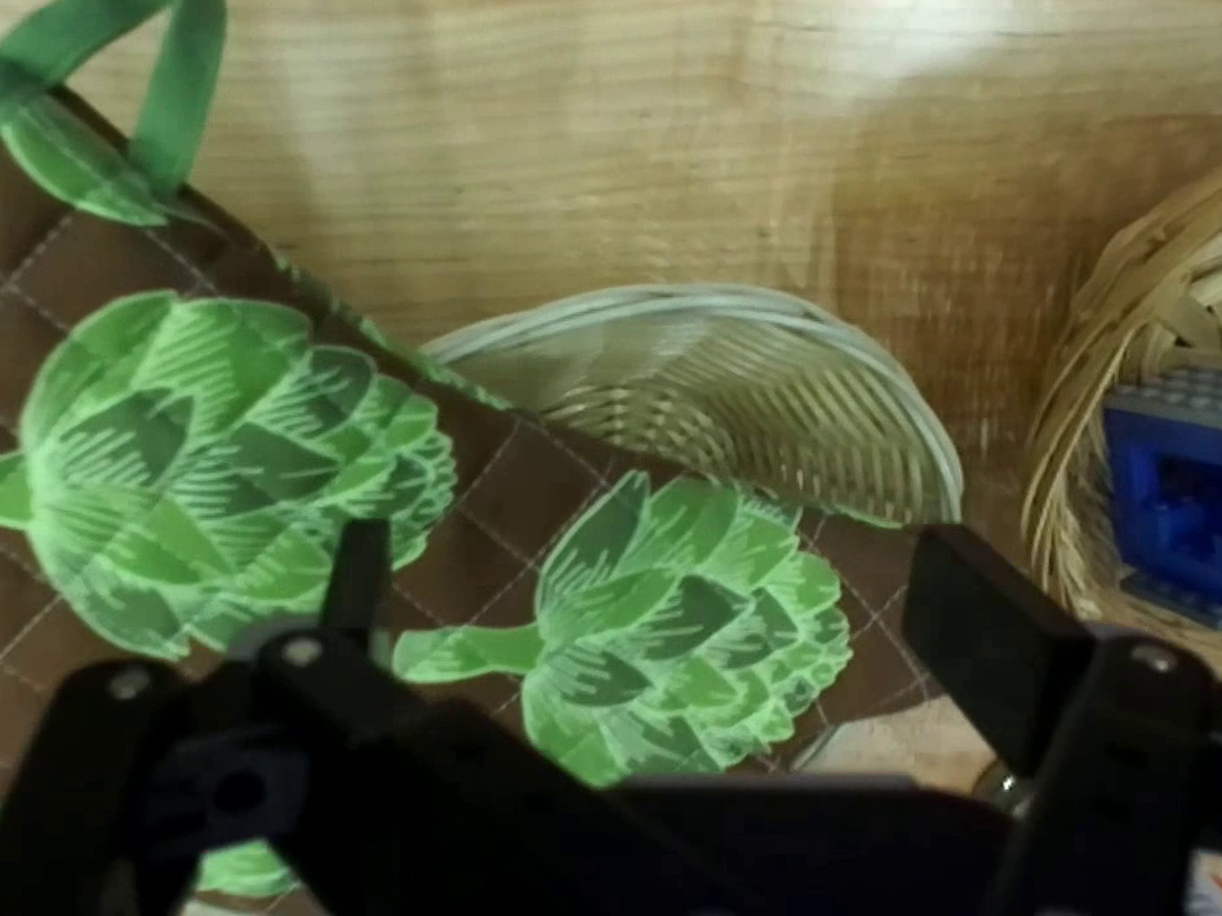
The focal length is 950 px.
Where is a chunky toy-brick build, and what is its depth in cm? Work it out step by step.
Pixel: (1201, 423)
Endpoints: (1203, 369), (1203, 622)
Size in pixels = 622 - 369 = 253 px
Actual size: about 6.8 cm
Depth = focal length * actual size / size in pixels = 950 * 6.8 / 253 = 25.5 cm
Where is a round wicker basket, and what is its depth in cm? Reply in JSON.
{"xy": [1218, 314], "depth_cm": 26.2}
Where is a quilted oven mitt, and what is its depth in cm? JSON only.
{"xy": [118, 414], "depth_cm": 16.7}
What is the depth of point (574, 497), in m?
0.193
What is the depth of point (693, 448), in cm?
26.2
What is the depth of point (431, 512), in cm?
18.6
